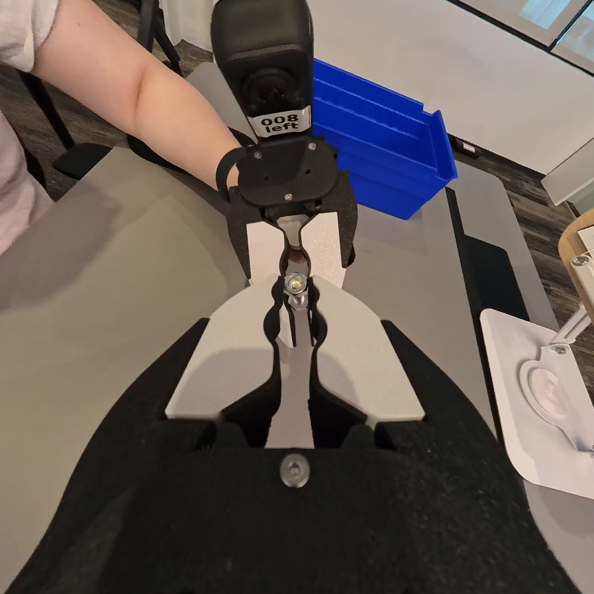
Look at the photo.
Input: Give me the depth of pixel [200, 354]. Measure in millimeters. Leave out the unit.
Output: 79
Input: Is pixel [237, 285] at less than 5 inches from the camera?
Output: Nope
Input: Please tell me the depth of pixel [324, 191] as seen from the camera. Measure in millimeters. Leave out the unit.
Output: 172
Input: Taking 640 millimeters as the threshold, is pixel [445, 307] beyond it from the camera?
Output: Nope
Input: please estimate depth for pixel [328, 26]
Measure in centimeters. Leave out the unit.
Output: 197.7
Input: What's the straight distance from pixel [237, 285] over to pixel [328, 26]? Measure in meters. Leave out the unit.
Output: 2.729
